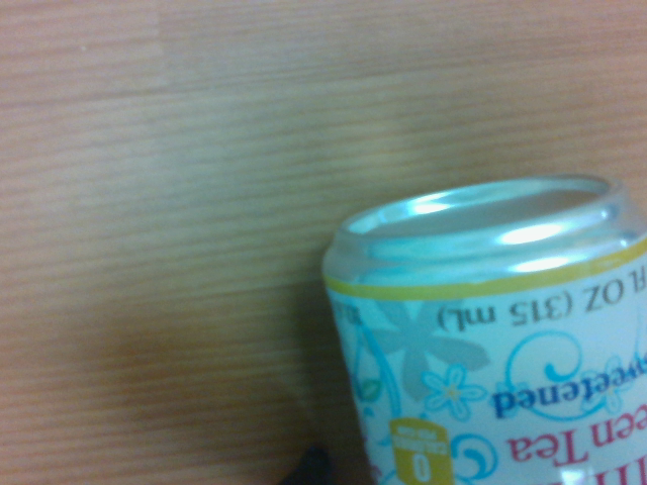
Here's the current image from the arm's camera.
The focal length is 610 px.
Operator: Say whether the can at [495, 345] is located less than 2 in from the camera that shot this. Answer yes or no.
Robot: No
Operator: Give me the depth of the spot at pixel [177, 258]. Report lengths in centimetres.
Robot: 10.8 cm
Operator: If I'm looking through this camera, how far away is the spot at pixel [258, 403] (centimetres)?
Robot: 11.3 cm
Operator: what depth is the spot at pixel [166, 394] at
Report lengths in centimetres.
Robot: 11.1 cm
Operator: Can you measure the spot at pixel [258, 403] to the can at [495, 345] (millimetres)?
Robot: 52 mm
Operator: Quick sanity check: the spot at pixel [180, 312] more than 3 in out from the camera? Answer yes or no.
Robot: Yes
